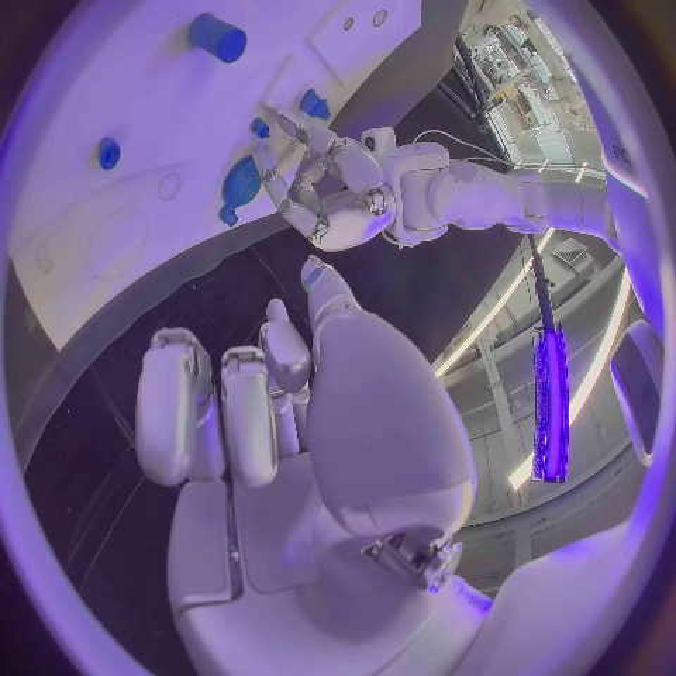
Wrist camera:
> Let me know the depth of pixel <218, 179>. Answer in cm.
approximately 16.3 cm
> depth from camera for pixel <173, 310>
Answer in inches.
approximately 23.5 in
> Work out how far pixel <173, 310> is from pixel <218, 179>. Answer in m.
approximately 0.662 m
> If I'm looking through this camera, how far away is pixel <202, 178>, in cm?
approximately 14.0 cm
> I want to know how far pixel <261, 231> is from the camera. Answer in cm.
approximately 38.4 cm
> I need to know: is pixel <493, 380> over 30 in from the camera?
yes
